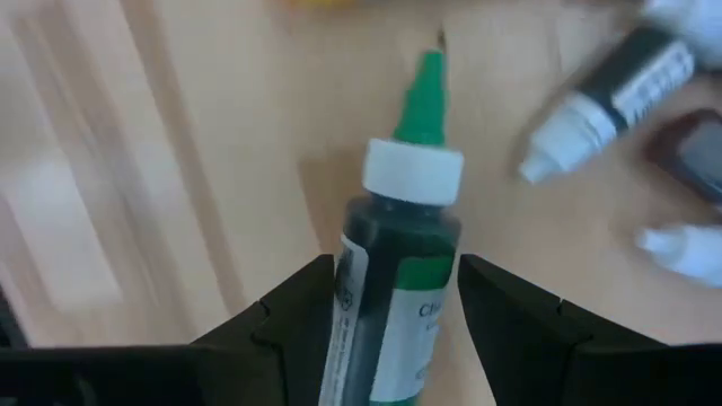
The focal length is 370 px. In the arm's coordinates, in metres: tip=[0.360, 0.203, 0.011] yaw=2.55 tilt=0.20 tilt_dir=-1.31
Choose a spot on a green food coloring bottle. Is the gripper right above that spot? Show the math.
Green food coloring bottle: at (395, 271)
Where the gripper would land: (397, 267)
Gap right in the picture ≈ 0.000 m
Gap up in the picture ≈ 0.004 m
Picture right, in the arm's axes = (cos(yaw), sin(yaw)) = (cos(2.55), sin(2.55)) = (-0.830, 0.558)
Picture up, in the arm's axes = (-sin(yaw), cos(yaw)) = (-0.558, -0.830)
Move = gap right * picture right + gap up * picture up = 0.000 * (-0.830, 0.558) + 0.004 * (-0.558, -0.830) = (-0.002, -0.003) m
Goal = tip + move = (0.360, 0.203) + (-0.002, -0.003) = (0.358, 0.200) m
Distance to move = sqrt((-0.002)^2 + (-0.003)^2) = 0.004 m
Lined up (within 0.02 m)? 0.004 < 0.02, so yes
